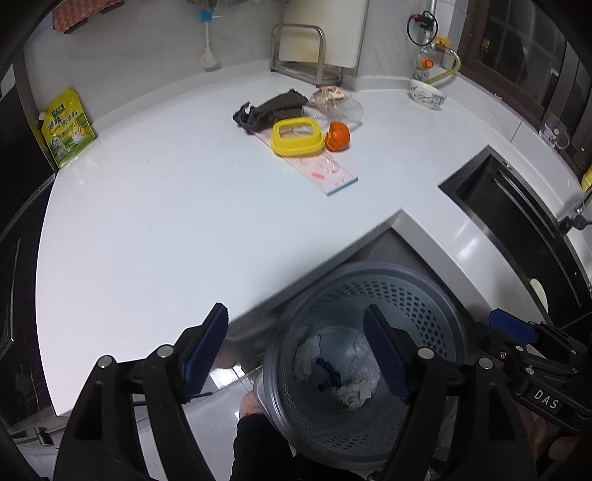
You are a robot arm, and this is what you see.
How much more depth does the blue scrap near (x=333, y=377) have than the white counter near (x=167, y=207)?
Options: 10.6 cm | 19.1 cm
Answer: 19.1 cm
What distance separates the dark wrapper near (x=270, y=109) from the camera?
Options: 51.9 cm | 29.7 cm
Answer: 29.7 cm
Depth reading at the pink printed sheet near (x=326, y=170)?
Options: 42.0 cm | 27.0 cm
Answer: 27.0 cm
Please report the distance between the lens and the metal rack near (x=321, y=57).
Options: 38.2 cm | 18.3 cm
Answer: 38.2 cm
Say the depth of the orange peel near (x=337, y=136).
Options: 8.9 cm | 5.1 cm | 15.7 cm | 27.6 cm
Answer: 27.6 cm
Checking: how far is the patterned bowl near (x=427, y=94) from my camera right now?
Options: 92.0 cm | 43.2 cm
Answer: 43.2 cm
